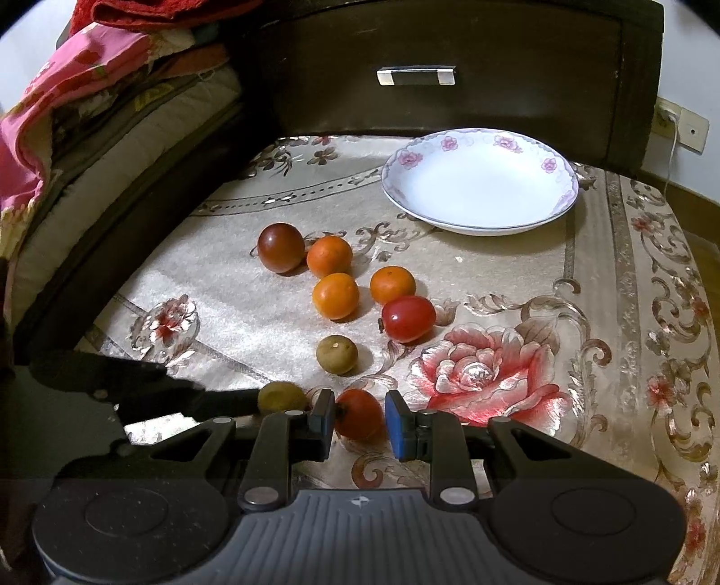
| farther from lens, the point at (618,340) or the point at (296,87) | The point at (296,87) |
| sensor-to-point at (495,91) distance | 27.8 centimeters |
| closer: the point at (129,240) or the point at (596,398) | The point at (596,398) |
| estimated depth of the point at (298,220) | 32.2 centimeters |
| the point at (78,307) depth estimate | 27.5 centimeters |
